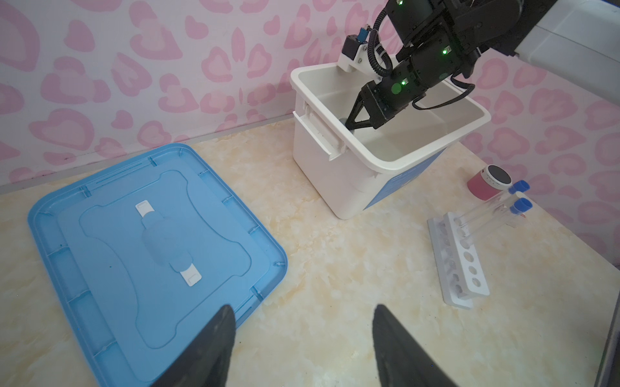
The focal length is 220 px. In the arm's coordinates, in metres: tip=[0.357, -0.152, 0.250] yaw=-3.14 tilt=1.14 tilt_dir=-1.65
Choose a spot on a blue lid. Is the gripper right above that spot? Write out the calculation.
Blue lid: at (156, 247)
Where the gripper would land: (266, 357)
Gap right in the picture ~ -0.177 m
Gap up in the picture ~ 0.125 m
Picture right, in the arm's axes = (cos(yaw), sin(yaw)) = (cos(-3.14), sin(-3.14)) = (-1.000, -0.002)
Picture up, in the arm's axes = (-sin(yaw), cos(yaw)) = (0.002, -1.000)
Move = gap right * picture right + gap up * picture up = -0.177 * (-1.000, -0.002) + 0.125 * (0.002, -1.000) = (0.177, -0.125) m
New position = tip + move = (0.357, -0.152) + (0.177, -0.125) = (0.534, -0.277) m
Distance to move = sqrt(0.177**2 + (-0.125)**2) = 0.217 m
Lined up (within 0.02 m)? 0.217 >= 0.02, so no
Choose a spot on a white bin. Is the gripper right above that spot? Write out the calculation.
White bin: at (356, 168)
Where the gripper would land: (266, 357)
Gap right in the picture ~ 0.099 m
Gap up in the picture ~ 0.197 m
Picture right, in the arm's axes = (cos(yaw), sin(yaw)) = (cos(-3.14), sin(-3.14)) = (-1.000, -0.002)
Picture up, in the arm's axes = (-sin(yaw), cos(yaw)) = (0.002, -1.000)
Move = gap right * picture right + gap up * picture up = 0.099 * (-1.000, -0.002) + 0.197 * (0.002, -1.000) = (-0.099, -0.197) m
New position = tip + move = (0.357, -0.152) + (-0.099, -0.197) = (0.258, -0.349) m
Distance to move = sqrt((-0.099)**2 + (-0.197)**2) = 0.220 m
Lined up (within 0.02 m)? 0.220 >= 0.02, so no
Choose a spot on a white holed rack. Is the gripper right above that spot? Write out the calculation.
White holed rack: at (459, 269)
Where the gripper would land: (266, 357)
Gap right in the picture ~ 0.303 m
Gap up in the picture ~ 0.109 m
Picture right, in the arm's axes = (cos(yaw), sin(yaw)) = (cos(-3.14), sin(-3.14)) = (-1.000, -0.002)
Picture up, in the arm's axes = (-sin(yaw), cos(yaw)) = (0.002, -1.000)
Move = gap right * picture right + gap up * picture up = 0.303 * (-1.000, -0.002) + 0.109 * (0.002, -1.000) = (-0.303, -0.110) m
New position = tip + move = (0.357, -0.152) + (-0.303, -0.110) = (0.054, -0.262) m
Distance to move = sqrt((-0.303)**2 + (-0.110)**2) = 0.322 m
Lined up (within 0.02 m)? 0.322 >= 0.02, so no
